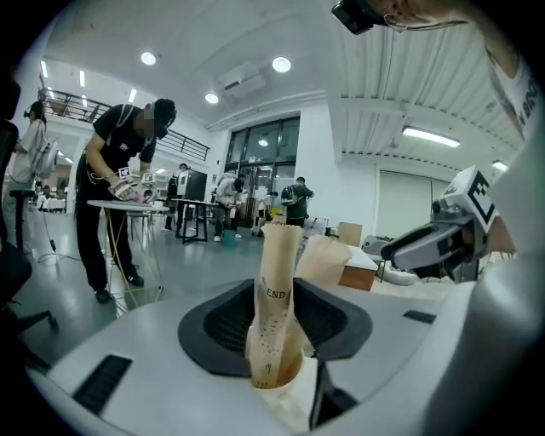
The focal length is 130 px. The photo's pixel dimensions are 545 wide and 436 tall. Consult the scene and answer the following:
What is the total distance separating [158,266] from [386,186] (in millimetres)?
4684

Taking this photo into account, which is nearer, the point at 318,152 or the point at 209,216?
the point at 318,152

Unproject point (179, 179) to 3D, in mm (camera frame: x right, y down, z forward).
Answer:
(-1620, -643, 1876)

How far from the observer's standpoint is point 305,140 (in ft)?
11.69

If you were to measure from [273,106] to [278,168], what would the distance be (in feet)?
7.77

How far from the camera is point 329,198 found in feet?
10.80

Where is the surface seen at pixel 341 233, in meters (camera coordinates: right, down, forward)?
(1.764, 0.451, 3.128)

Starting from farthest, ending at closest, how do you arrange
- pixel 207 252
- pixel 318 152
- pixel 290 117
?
pixel 290 117 → pixel 318 152 → pixel 207 252

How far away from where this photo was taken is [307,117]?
350.5 centimetres

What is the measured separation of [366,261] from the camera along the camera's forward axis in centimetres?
73.0

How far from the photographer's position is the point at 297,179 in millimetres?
2915

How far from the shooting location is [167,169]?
4.51 meters

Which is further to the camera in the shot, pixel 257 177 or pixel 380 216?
pixel 257 177

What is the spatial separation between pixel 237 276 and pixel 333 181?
10.659 ft

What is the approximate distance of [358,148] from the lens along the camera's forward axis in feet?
8.77

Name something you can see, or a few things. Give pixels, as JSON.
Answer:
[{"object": "pale cup", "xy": [288, 392]}]

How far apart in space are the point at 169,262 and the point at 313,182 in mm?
3586

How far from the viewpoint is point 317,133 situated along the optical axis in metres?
3.40
